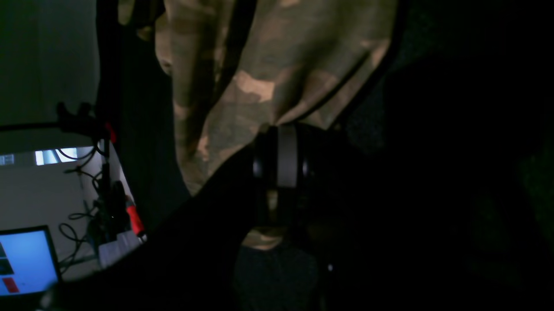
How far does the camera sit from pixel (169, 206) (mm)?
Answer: 307 millimeters
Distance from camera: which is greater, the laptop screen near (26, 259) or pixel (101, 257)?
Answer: the laptop screen near (26, 259)
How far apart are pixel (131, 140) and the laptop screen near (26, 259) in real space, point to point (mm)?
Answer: 662 millimeters
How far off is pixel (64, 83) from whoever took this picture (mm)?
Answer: 519 millimeters
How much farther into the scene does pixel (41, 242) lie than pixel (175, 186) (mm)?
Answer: 401 millimeters
